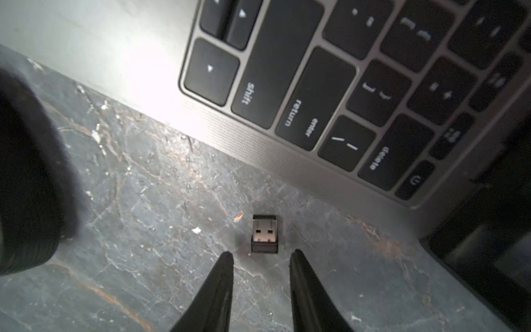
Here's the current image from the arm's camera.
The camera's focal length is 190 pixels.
**Question:** For the laptop at pixel (137,57) to come in line with the fixed gripper, does it have to move right? Write 1 for yes and 0 for no.
**Answer:** 1

**Question:** Tell me if the wireless mouse receiver at pixel (264,234) is up or down from the laptop at pixel (137,57) in this photo.
**Answer:** down

**Question:** To reach the wireless mouse receiver at pixel (264,234), does the laptop at pixel (137,57) need to go left or right, judging by the image?
**Answer:** right

